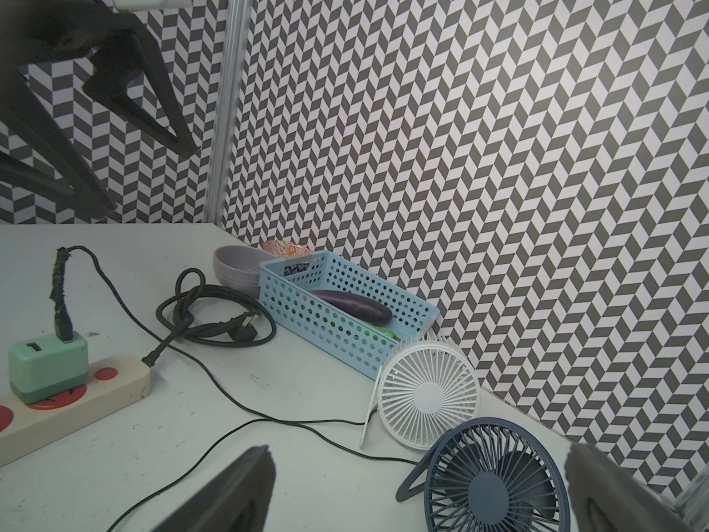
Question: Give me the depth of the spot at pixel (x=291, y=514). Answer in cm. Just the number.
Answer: 29.0

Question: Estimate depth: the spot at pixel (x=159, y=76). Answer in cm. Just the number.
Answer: 25.3

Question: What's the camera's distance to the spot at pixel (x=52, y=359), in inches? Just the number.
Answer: 12.1

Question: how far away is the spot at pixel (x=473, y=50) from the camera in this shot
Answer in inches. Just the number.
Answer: 20.1

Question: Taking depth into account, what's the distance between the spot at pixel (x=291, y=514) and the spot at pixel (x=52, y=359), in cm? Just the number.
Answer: 24.8

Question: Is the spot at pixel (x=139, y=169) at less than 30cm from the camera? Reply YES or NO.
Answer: NO

